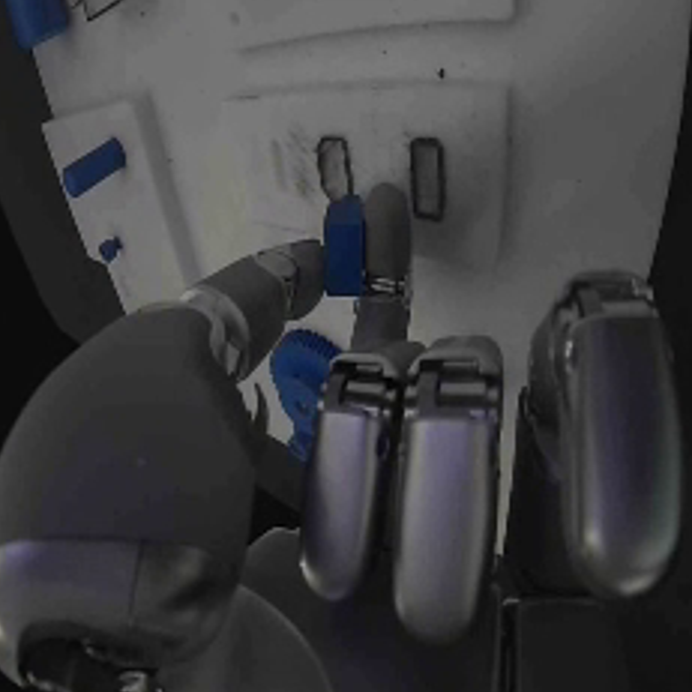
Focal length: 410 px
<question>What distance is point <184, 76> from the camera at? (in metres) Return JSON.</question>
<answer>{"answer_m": 0.170}</answer>
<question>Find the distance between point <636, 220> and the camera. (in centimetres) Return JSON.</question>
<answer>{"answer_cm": 10.8}</answer>
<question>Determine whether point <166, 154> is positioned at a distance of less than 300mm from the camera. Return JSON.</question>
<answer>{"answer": true}</answer>
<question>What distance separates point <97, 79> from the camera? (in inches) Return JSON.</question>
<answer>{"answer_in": 8.0}</answer>
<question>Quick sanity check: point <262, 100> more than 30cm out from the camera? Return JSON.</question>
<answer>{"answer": false}</answer>
